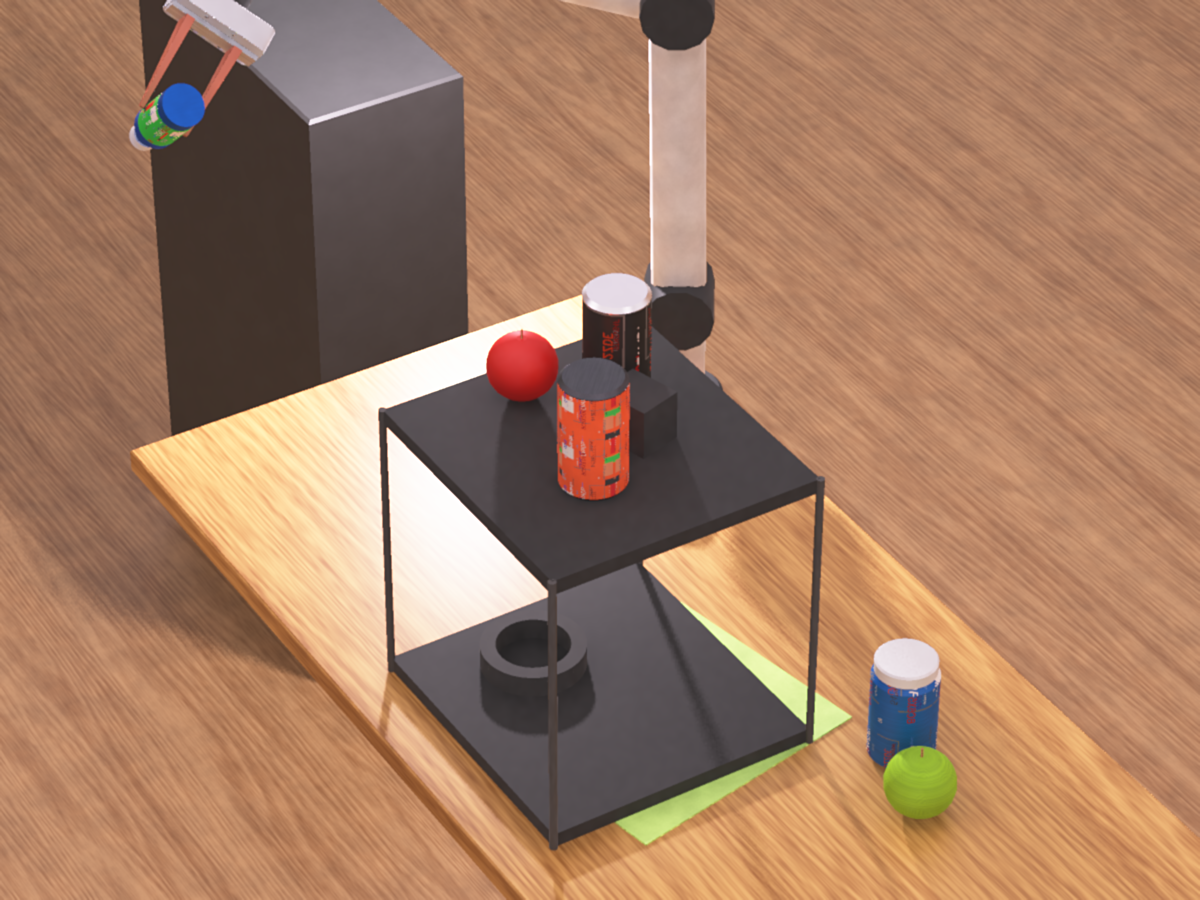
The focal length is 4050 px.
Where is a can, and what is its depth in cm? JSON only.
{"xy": [618, 321], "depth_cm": 380.3}
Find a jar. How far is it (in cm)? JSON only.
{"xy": [903, 699], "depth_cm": 388.6}
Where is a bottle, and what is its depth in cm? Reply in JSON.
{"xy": [167, 117], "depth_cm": 415.7}
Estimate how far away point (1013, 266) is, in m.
6.257
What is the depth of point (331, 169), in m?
4.963
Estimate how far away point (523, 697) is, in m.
4.008
